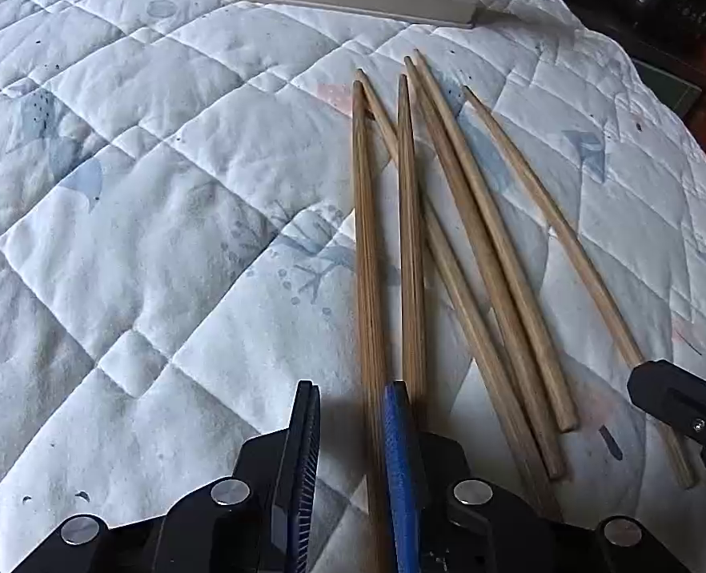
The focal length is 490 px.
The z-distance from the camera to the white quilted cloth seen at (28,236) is 139 mm.
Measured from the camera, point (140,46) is 218 mm away.
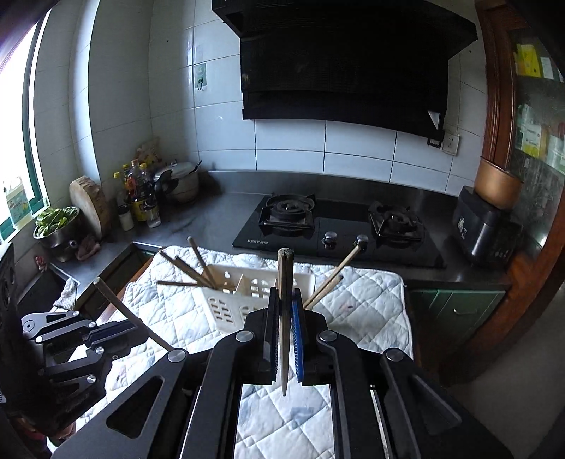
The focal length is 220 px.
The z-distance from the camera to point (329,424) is 255 mm.
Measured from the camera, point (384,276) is 539 mm away.
